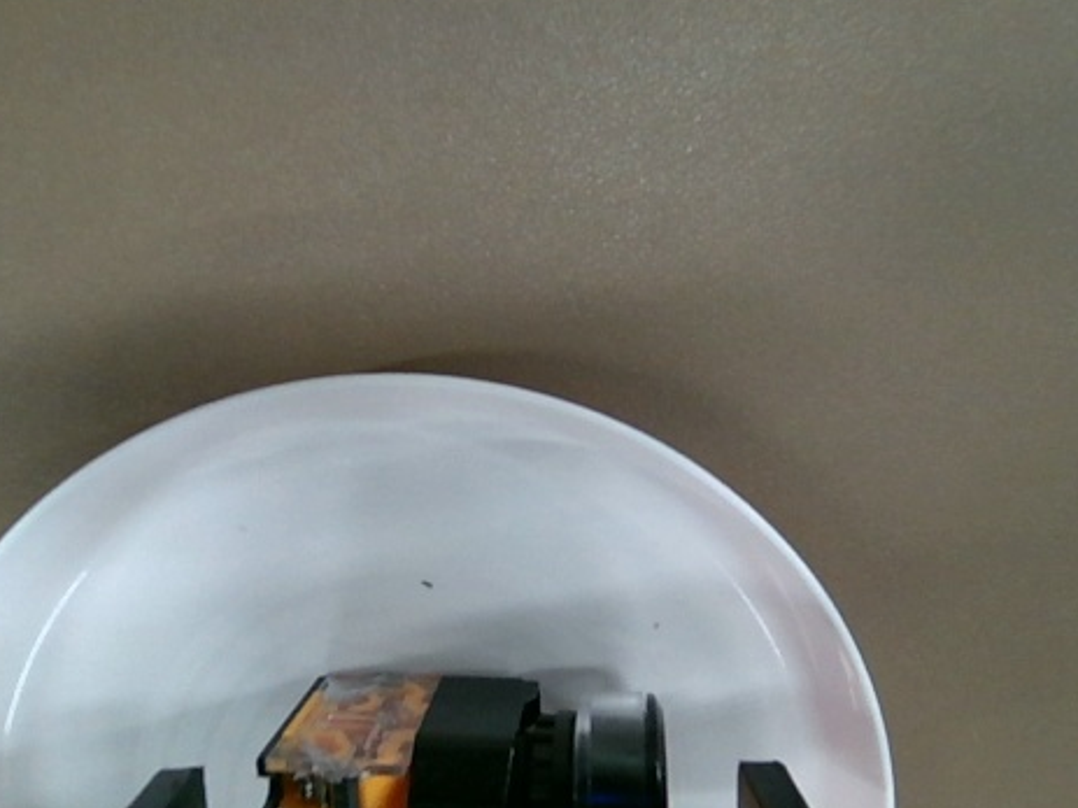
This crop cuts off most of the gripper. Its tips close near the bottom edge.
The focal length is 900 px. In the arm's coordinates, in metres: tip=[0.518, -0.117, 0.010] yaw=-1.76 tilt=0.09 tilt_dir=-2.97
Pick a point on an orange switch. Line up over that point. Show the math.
Orange switch: at (469, 792)
Where the gripper would land: (471, 781)
Gap right in the picture ~ 0.000 m
Gap up in the picture ~ 0.008 m
Picture right, in the arm's axes = (cos(yaw), sin(yaw)) = (cos(-1.76), sin(-1.76)) = (-0.188, -0.982)
Picture up, in the arm's axes = (-sin(yaw), cos(yaw)) = (0.982, -0.188)
Move = gap right * picture right + gap up * picture up = 0.000 * (-0.188, -0.982) + 0.008 * (0.982, -0.188) = (0.008, -0.002) m
Goal = tip + move = (0.518, -0.117) + (0.008, -0.002) = (0.526, -0.119) m
Distance to move = sqrt(0.008**2 + (-0.002)**2) = 0.008 m
Lined up before the move (within 0.02 m)? 0.008 < 0.02, so yes
